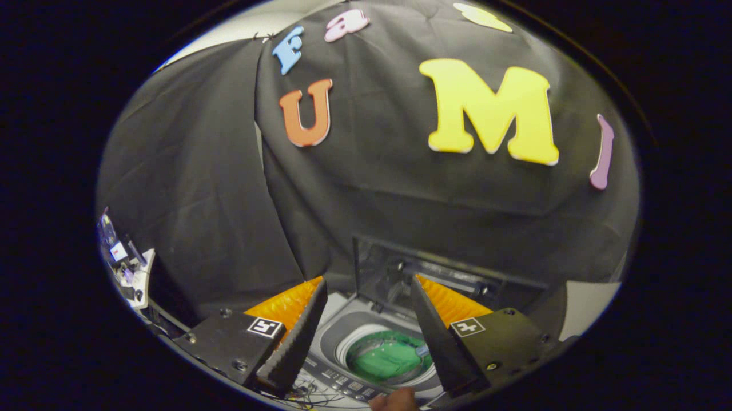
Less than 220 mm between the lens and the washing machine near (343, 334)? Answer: No
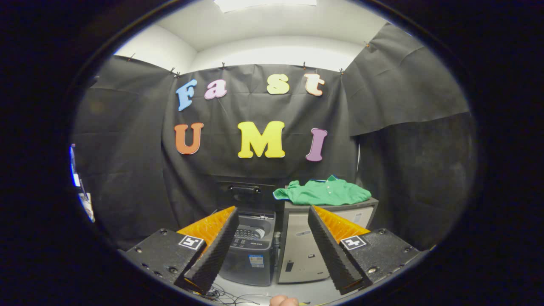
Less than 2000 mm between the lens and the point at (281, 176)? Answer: Yes
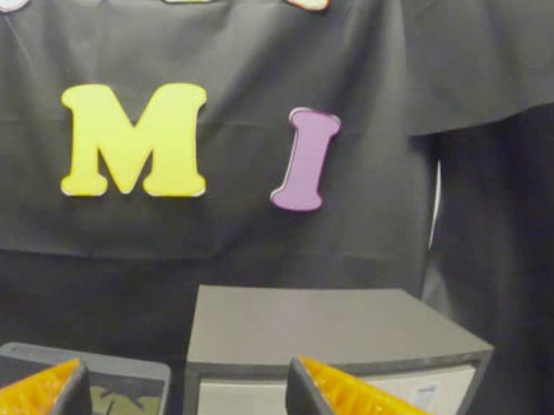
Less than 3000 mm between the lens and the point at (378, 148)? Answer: Yes
